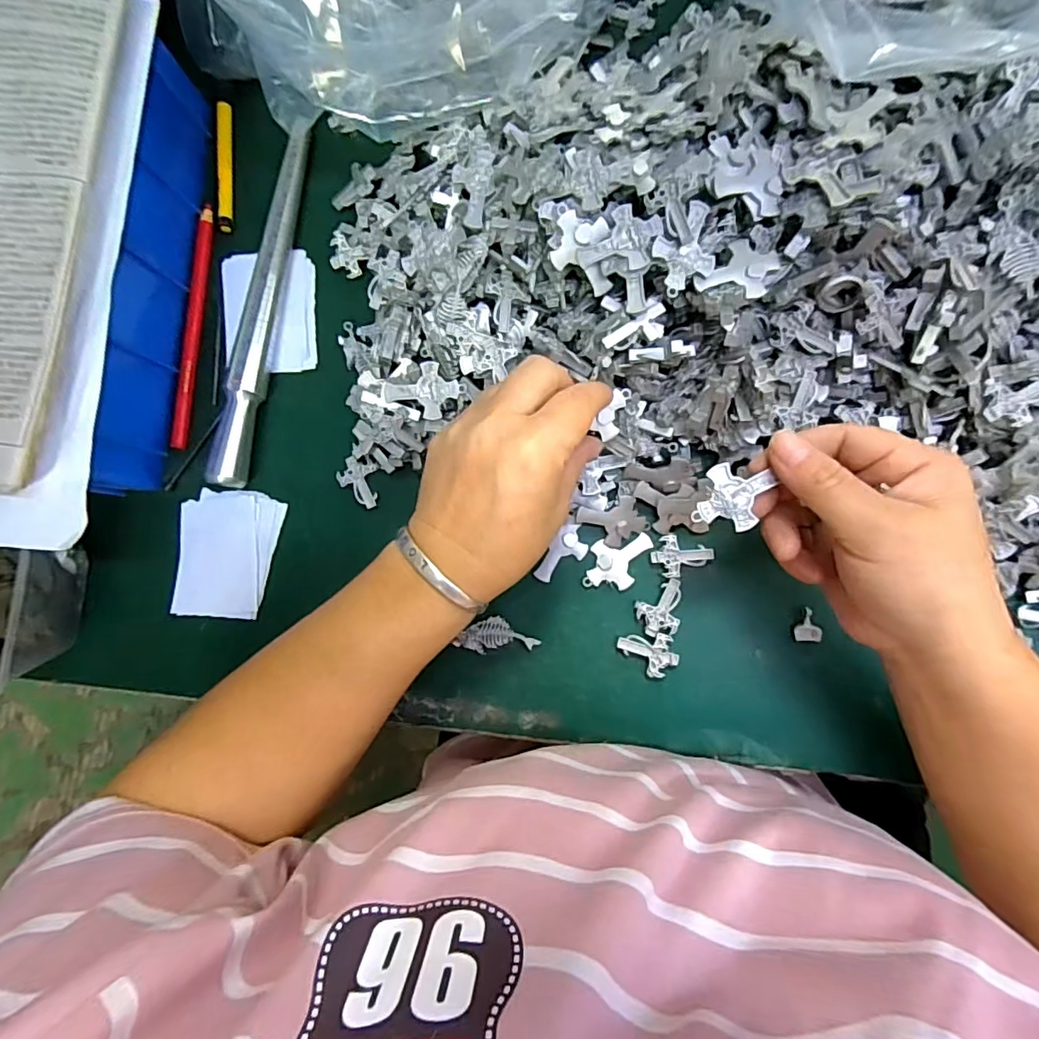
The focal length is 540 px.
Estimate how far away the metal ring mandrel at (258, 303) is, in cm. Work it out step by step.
Edges: (300, 119), (223, 488)
True size across the line of sight ≈ 23.8 cm
Size in pixels = sqrt((300 - 223)^2 + (488 - 119)^2) = 377 px
Depth = focal length * true size / size in pixels = 540 * 23.8 / 377 = 34.1 cm
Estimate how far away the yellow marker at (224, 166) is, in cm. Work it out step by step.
Edges: (224, 101), (226, 233)
True size across the line of sight ≈ 8.8 cm
Size in pixels = sqrt((226 - 224)^2 + (233 - 101)^2) = 132 px
Depth = focal length * true size / size in pixels = 540 * 8.8 / 132 = 36.0 cm
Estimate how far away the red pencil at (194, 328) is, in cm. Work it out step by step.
Edges: (209, 206), (178, 451)
True size across the line of sight ≈ 16.1 cm
Size in pixels = sqrt((209 - 178)^2 + (451 - 206)^2) = 247 px
Depth = focal length * true size / size in pixels = 540 * 16.1 / 247 = 35.2 cm
